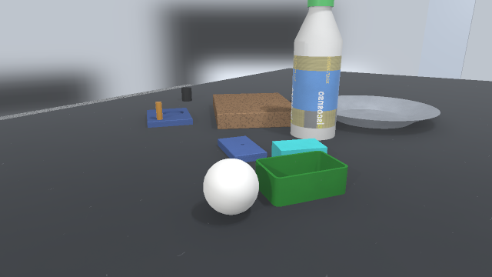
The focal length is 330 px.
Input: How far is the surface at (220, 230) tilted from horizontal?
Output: approximately 0°
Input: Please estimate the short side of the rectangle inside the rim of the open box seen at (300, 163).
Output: approximately 3.9 cm
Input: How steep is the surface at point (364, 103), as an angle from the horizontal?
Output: approximately 24°
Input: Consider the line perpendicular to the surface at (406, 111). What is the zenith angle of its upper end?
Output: approximately 23°
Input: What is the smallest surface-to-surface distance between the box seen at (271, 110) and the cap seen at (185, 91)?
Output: approximately 6.6 cm
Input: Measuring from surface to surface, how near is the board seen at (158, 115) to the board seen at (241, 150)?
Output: approximately 10.1 cm
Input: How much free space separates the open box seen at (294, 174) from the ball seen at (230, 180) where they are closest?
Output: approximately 1.2 cm
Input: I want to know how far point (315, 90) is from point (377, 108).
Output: approximately 21.2 cm
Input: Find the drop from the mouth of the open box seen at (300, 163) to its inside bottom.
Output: approximately 2.1 cm
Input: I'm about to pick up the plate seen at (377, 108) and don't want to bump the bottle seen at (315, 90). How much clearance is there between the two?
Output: approximately 1.1 cm
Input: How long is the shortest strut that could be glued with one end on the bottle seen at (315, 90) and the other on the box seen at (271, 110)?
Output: approximately 0.7 cm
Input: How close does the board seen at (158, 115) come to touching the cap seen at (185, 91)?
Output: approximately 9.3 cm
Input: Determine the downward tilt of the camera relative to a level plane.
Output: approximately 18°
